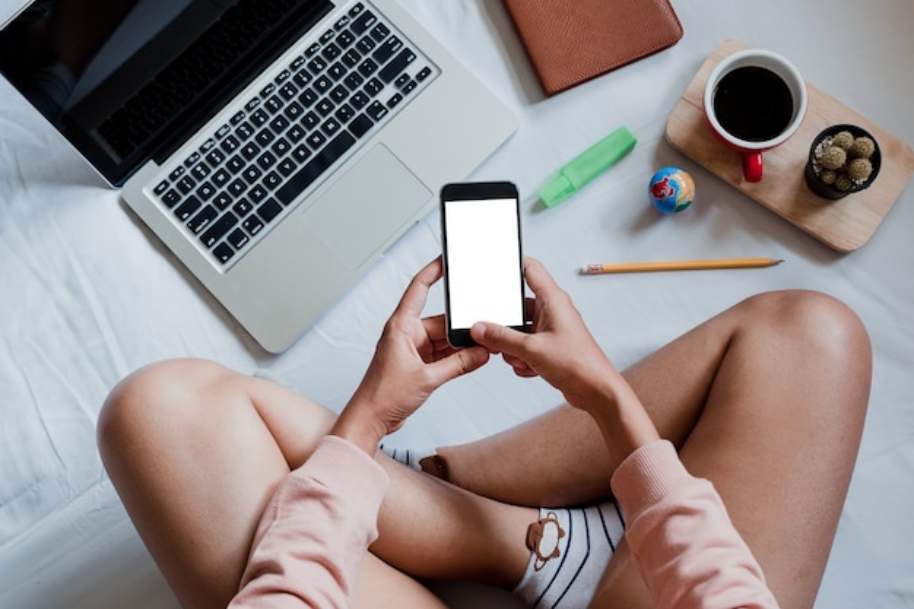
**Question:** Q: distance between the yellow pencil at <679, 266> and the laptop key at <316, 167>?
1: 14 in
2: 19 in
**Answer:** 1

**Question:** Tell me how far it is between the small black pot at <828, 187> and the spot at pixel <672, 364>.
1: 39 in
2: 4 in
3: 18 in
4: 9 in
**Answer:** 4

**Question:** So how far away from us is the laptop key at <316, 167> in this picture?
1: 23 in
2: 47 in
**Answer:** 2

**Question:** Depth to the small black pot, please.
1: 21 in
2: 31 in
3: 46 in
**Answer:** 3

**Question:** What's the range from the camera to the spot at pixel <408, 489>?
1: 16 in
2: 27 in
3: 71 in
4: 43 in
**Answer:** 4

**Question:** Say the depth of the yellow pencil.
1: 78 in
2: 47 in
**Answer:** 2

